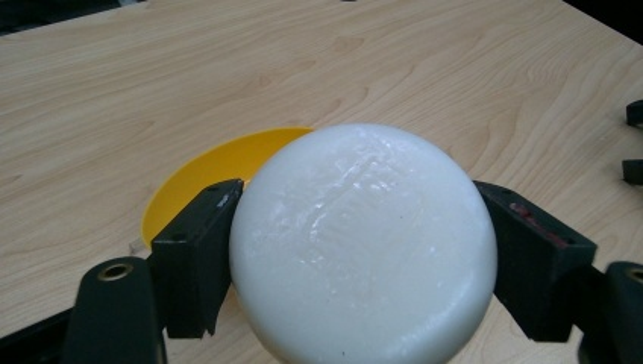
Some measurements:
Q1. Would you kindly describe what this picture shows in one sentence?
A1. Two black gripper fingers hold a smooth, rounded white object above a light wooden surface, with a dish-like item partly hidden behind it.

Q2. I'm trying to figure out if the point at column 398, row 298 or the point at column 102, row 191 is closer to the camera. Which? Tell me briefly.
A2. The nearer one is the point at column 398, row 298.

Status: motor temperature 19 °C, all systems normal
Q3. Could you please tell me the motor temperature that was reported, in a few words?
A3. It is 19 °C.

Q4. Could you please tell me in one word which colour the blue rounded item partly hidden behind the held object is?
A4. Yellow

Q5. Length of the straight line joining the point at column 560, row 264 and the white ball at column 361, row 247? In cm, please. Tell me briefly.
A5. Straight line: 3.9 centimetres.

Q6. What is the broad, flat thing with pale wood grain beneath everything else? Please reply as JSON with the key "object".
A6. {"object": "table"}

